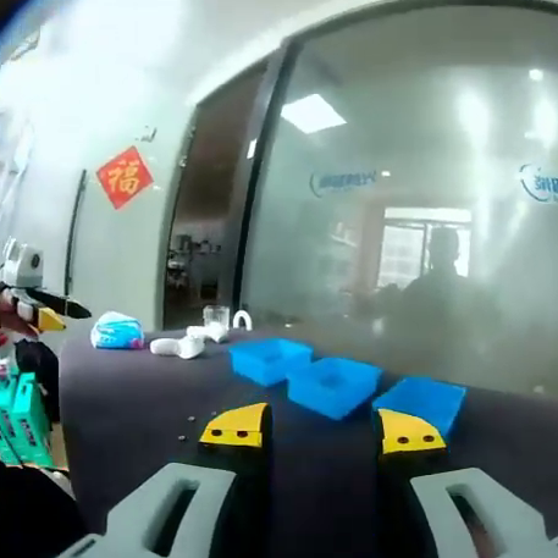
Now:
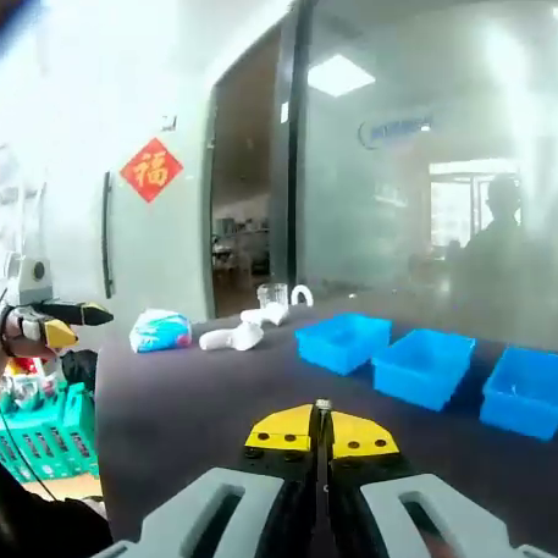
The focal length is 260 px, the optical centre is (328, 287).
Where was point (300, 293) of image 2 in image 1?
[241, 318]
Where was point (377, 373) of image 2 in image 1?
[291, 387]
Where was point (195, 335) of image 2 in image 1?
[147, 340]
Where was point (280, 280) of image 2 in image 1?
[224, 303]
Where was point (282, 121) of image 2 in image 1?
[248, 156]
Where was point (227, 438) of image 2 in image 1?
[168, 421]
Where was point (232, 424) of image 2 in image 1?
[172, 412]
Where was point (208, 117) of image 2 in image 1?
[185, 134]
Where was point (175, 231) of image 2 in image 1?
[136, 241]
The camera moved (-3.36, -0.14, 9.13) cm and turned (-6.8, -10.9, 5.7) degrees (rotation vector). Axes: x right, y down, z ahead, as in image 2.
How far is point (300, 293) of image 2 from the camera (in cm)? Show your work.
Match in image 1: (241, 318)
Lens distortion: small
Without the rotation = (241, 318) rotated by (6.8, 10.9, -5.7) degrees = (296, 292)
Shift in x = 296 - 300 = -4 px, too small to triangulate
Estimated depth ~ 89.8 cm
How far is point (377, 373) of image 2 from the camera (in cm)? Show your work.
Match in image 1: (291, 387)
Lens distortion: too large to triangulate
Estimated depth ~ 34.5 cm
